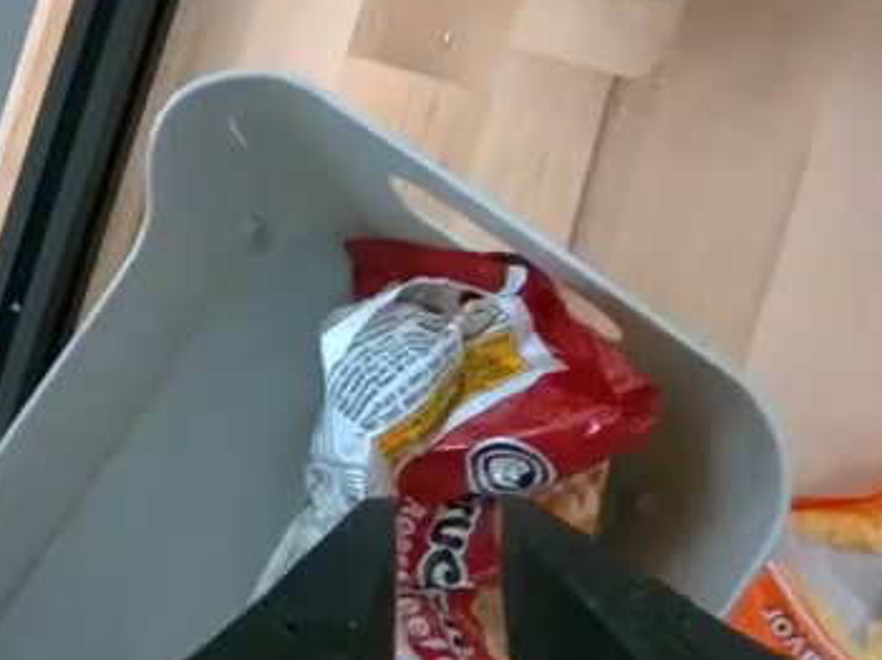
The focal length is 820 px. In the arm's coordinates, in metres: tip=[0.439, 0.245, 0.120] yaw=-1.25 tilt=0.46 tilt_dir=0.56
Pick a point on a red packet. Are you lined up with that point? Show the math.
Red packet: pixel (482, 434)
Where the gripper would land: (456, 517)
Error right in the image: about 0.005 m
Error up in the image: about 0.014 m
Image right, in the arm's axes = (cos(yaw), sin(yaw)) = (cos(-1.25), sin(-1.25)) = (0.315, -0.949)
Image up, in the arm's axes = (-sin(yaw), cos(yaw)) = (0.949, 0.315)
Move = error right * image right + error up * image up = 0.005 * (0.315, -0.949) + 0.014 * (0.949, 0.315) = (0.015, 0.000) m
New position = tip + move = (0.439, 0.245) + (0.015, 0.000) = (0.454, 0.245) m
Length of the move = sqrt(0.015^2 + 0.000^2) = 0.015 m
Lined up (within 0.02 m)? 0.015 < 0.02, so yes
